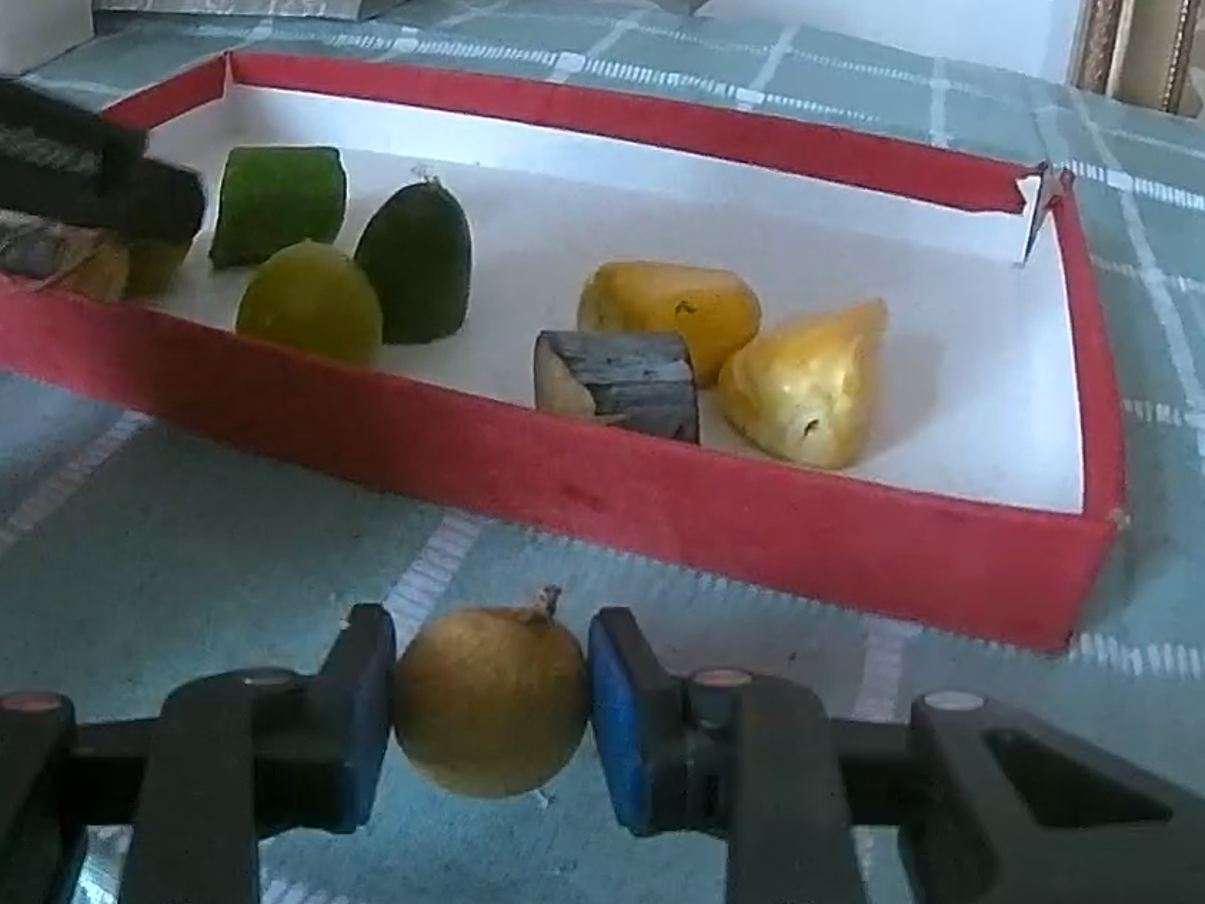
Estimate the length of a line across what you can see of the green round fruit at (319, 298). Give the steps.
Physical span ≈ 3.3 cm
Edges: (251, 280), (381, 315)
Span in the image = √((381 - 251)² + (315 - 280)²) = 135 px
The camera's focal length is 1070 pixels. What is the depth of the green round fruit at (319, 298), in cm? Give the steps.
Distance from the camera = focal length · physical span / span in the image = 1070 · 3.3 / 135 = 26.2 cm
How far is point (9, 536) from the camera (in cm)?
21.5
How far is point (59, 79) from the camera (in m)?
0.50
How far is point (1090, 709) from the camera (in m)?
0.18
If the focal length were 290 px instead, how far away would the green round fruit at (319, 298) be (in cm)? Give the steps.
Distance from the camera = focal length · physical span / span in the image = 290 · 3.3 / 135 = 7.1 cm
